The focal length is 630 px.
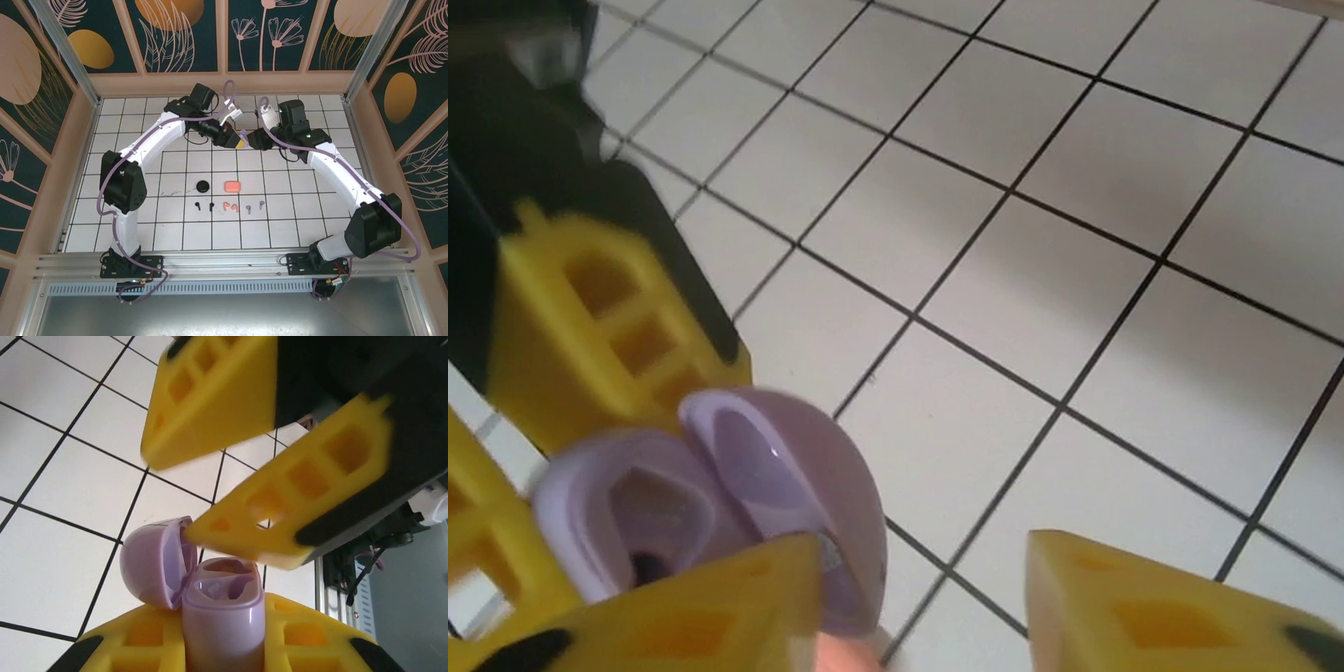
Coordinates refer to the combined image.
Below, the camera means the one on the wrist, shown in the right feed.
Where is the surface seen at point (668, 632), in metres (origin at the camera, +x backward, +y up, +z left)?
(-0.071, -0.034, 0.026)

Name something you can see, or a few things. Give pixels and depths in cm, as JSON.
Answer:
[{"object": "lid", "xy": [809, 501], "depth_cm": 9.0}]

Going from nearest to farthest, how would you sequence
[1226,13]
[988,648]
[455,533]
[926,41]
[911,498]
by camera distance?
[455,533]
[988,648]
[911,498]
[1226,13]
[926,41]

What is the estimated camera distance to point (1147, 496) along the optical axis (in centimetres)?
29.2

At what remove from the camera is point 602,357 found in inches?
3.67

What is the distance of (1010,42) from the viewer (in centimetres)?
43.4

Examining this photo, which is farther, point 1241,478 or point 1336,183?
point 1336,183

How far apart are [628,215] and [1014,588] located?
255 millimetres

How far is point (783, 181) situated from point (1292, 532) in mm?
360

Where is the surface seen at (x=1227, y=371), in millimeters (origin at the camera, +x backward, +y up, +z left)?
(-306, -18, -166)

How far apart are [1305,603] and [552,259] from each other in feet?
1.005

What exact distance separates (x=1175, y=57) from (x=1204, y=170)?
90mm

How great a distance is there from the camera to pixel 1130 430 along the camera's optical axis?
306 millimetres

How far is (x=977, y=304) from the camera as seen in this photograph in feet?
1.171

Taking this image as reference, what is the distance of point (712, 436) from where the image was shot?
0.092 m

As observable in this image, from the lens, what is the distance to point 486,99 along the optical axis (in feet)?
0.291

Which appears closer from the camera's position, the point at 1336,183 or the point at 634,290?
the point at 634,290

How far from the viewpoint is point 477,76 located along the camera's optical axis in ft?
0.292
